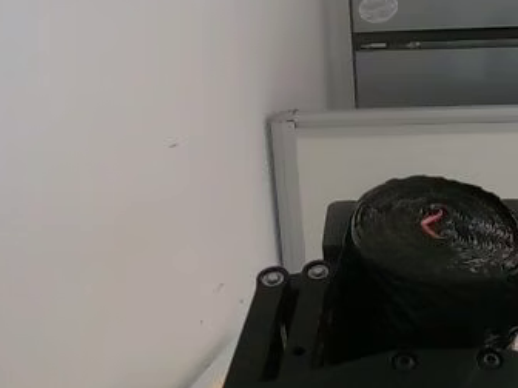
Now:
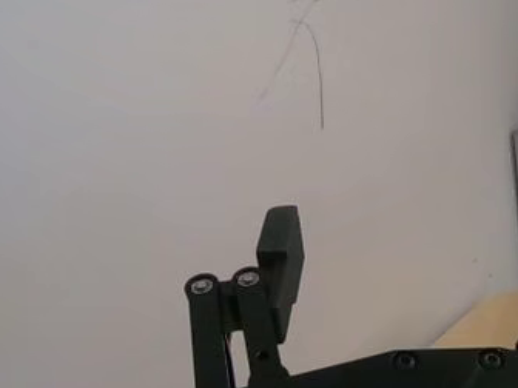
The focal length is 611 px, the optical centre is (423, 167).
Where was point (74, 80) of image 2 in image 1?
out of view
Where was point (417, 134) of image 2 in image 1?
[138, 116]
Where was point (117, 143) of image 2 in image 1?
out of view
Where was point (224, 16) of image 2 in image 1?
out of view
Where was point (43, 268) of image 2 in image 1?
out of view
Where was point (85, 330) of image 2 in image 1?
out of view
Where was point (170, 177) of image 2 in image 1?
out of view
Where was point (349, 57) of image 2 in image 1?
out of view
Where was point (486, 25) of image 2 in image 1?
out of view
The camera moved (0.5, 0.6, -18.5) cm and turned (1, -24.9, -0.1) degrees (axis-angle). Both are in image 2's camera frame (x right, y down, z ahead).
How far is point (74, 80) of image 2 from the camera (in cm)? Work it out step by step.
Match in image 1: out of view, so can't triangulate
Depth ≈ 40.8 cm
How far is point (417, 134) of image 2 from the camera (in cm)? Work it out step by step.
Match in image 1: (138, 116)
Lens distortion: small
Without the rotation = (138, 116) rotated by (-1, 24.9, 0.1) degrees = (422, 131)
Shift in x = 422 − 417 = 5 px, too small to triangulate
Depth ≈ 75.4 cm
